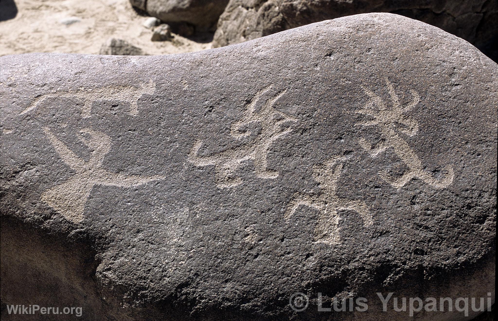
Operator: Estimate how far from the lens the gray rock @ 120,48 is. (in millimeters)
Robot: 2051
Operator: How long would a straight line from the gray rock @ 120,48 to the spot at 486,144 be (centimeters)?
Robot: 139.4
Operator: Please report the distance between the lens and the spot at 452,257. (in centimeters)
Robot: 103.6
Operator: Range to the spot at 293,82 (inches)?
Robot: 45.7
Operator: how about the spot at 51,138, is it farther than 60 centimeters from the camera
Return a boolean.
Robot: True
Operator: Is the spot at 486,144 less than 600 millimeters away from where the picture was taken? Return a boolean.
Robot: False
